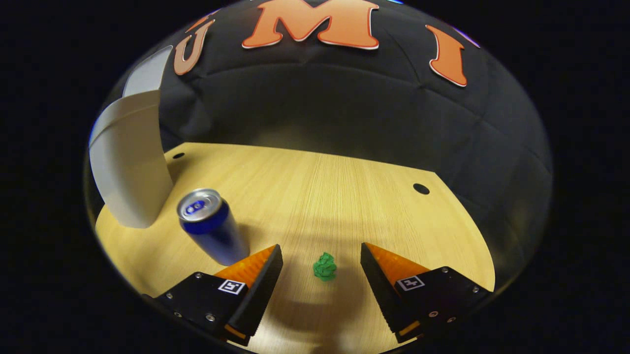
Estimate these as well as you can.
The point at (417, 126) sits 13.9 in from the camera.
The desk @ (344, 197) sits 12.1 in from the camera.
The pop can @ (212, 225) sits 4.0 in from the camera.
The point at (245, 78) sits 12.3 in from the camera.
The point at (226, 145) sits 19.1 in from the camera.
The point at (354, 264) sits 7.0 in from the camera.
